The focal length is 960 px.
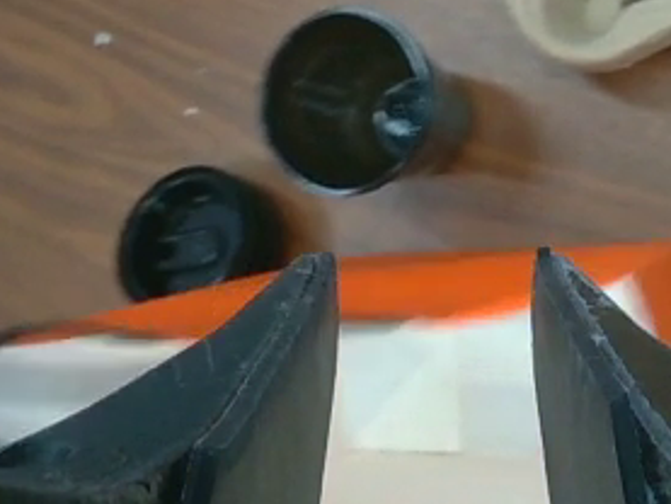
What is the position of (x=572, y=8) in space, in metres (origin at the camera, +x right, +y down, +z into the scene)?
(0.117, -0.120, 0.452)

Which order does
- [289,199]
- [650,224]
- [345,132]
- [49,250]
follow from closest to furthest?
1. [650,224]
2. [345,132]
3. [289,199]
4. [49,250]

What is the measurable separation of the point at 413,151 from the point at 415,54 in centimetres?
4.5

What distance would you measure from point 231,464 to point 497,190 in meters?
0.452

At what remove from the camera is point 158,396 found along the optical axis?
9.1cm

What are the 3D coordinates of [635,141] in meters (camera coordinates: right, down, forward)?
(0.156, -0.057, 0.481)

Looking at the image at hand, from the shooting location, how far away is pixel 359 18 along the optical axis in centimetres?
44.1

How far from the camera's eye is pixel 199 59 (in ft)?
1.980

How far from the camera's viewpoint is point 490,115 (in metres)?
0.517

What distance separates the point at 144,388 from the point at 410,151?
352 millimetres

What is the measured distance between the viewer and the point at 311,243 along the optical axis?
0.571 m

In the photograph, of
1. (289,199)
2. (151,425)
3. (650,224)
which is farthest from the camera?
(289,199)

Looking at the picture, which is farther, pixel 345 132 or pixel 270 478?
pixel 345 132

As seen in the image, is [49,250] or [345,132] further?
[49,250]

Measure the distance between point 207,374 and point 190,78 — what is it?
1.741ft

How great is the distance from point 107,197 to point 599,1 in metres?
0.344

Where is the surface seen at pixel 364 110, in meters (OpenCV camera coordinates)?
(0.016, -0.079, 0.527)

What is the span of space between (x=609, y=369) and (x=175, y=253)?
494mm

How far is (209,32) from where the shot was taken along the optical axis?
600 mm

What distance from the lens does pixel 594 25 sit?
45.5 centimetres

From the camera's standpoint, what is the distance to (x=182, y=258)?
0.570 meters

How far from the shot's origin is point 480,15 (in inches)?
20.37

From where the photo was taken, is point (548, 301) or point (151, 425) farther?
point (548, 301)
